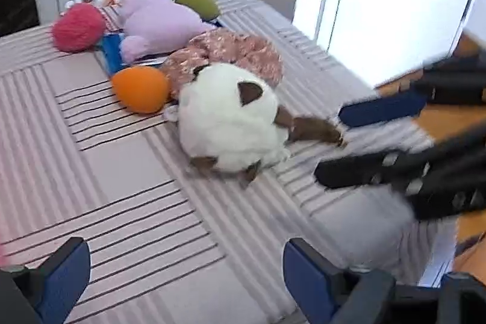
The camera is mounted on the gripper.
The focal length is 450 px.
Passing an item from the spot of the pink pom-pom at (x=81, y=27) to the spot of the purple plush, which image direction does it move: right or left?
right
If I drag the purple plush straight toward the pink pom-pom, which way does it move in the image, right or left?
left
